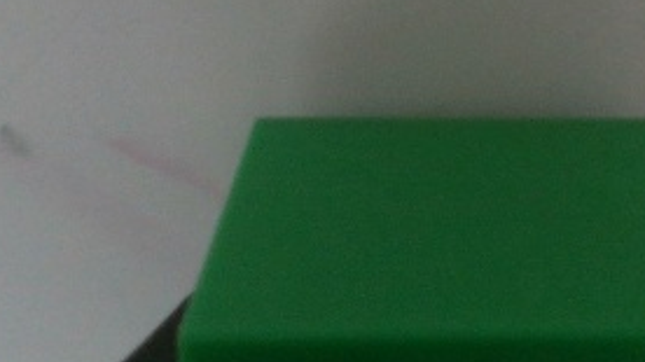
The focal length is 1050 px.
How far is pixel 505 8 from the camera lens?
129 millimetres

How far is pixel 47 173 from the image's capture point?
13.8 cm

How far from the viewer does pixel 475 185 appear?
0.107m

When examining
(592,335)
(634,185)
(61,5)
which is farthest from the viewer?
(61,5)

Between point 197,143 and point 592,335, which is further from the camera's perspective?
point 197,143

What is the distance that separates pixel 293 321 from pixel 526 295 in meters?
0.019

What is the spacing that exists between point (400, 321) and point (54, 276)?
7.5cm

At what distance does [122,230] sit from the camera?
5.55 inches

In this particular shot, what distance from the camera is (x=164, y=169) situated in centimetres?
13.8

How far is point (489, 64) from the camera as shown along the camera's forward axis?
0.132 m

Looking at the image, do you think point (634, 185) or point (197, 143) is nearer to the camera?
point (634, 185)

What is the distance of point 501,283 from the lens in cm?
8.6

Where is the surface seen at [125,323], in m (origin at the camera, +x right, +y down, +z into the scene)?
(-0.026, 0.019, 0.146)

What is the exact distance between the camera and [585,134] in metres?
0.123

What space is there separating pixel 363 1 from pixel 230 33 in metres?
0.017

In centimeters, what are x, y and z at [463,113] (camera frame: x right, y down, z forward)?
(1.8, -0.9, 13.4)

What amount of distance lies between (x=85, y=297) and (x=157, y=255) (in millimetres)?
11

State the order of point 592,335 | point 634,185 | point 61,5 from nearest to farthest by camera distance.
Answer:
point 592,335, point 634,185, point 61,5

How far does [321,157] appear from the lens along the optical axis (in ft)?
0.381

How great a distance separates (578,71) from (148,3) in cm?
5.5

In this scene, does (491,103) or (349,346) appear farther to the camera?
(491,103)

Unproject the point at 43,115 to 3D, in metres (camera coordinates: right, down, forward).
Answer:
(-0.035, -0.008, 0.135)
